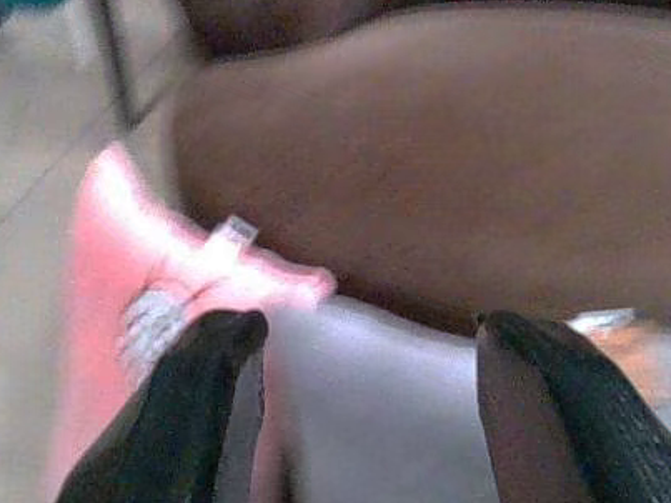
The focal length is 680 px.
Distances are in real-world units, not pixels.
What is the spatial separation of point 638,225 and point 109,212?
0.38 meters

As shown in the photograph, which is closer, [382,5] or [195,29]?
[195,29]

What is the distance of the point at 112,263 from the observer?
48.4 cm

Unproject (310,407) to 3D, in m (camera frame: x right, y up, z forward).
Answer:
(-0.015, -0.091, 0.388)

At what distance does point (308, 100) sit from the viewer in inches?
21.98

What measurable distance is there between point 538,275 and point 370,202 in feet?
0.40

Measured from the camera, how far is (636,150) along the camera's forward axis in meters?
0.48

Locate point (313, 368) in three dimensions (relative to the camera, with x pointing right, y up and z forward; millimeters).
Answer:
(-12, -68, 385)

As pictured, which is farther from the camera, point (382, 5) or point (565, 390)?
point (382, 5)

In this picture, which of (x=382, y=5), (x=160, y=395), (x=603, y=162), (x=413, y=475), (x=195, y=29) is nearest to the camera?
(x=160, y=395)

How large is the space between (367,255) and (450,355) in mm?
112

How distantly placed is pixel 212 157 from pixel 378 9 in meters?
0.34

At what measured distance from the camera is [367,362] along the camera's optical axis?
1.218ft

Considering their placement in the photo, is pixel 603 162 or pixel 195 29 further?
pixel 195 29

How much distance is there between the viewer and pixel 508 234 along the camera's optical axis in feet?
1.45

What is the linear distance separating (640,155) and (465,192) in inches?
5.07

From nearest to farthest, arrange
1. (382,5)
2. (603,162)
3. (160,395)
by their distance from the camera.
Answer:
(160,395) → (603,162) → (382,5)

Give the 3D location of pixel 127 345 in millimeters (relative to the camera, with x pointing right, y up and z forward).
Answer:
(-146, -67, 468)

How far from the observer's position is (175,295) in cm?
44.6

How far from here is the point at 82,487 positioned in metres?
0.06

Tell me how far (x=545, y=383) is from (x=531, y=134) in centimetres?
44.8

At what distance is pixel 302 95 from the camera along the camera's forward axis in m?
0.57

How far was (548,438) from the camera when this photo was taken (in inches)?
2.90
